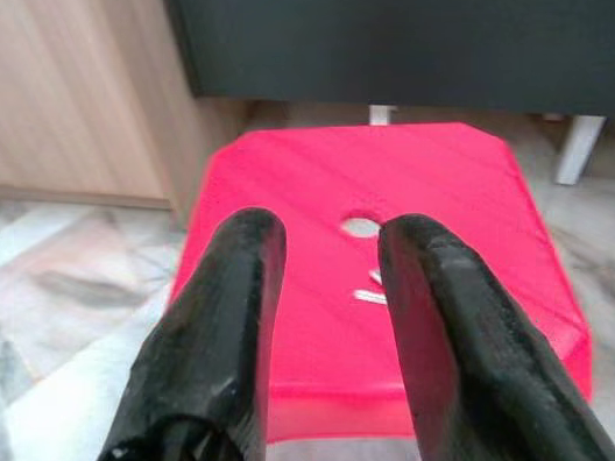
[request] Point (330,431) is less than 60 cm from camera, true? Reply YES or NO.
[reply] YES
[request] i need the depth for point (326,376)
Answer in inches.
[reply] 10.3 in
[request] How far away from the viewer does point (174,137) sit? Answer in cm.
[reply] 89.9 cm
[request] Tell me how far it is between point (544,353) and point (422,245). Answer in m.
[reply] 0.025 m
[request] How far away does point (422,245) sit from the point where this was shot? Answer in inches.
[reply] 3.0 in
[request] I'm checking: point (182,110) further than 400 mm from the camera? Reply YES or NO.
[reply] YES
